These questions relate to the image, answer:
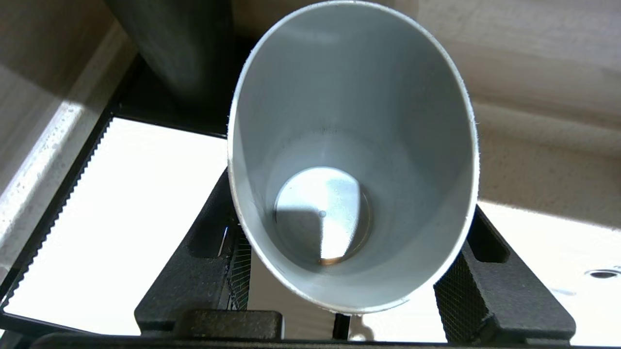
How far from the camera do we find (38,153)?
25.3 centimetres

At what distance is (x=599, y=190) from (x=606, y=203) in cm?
1.4

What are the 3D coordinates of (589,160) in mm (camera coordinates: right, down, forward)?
(288, -20, 319)

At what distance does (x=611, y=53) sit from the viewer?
0.230m

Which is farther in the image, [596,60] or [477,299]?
[596,60]

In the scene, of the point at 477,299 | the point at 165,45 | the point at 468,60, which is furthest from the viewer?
the point at 468,60

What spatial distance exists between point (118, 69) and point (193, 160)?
0.150 meters

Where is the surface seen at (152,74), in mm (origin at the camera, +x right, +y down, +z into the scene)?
(-130, -87, 259)

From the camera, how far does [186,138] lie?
0.237 m

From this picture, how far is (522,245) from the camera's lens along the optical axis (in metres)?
0.295

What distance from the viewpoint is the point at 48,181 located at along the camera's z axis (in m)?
0.250

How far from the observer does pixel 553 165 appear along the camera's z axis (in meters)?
0.318

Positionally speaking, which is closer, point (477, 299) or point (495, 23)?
point (477, 299)

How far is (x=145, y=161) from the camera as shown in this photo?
22.9 centimetres

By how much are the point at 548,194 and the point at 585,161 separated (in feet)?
0.193

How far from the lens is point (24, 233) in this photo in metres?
0.235

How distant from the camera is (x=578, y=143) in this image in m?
0.311

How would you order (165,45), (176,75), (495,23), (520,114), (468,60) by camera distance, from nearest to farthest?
(165,45)
(176,75)
(495,23)
(468,60)
(520,114)

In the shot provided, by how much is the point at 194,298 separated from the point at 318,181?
101 mm

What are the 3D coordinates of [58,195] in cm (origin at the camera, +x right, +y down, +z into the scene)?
(-17.2, 1.1, 21.5)

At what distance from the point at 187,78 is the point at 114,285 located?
142 millimetres

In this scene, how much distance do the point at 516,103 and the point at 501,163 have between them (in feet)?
0.197

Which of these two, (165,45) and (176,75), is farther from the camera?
(176,75)
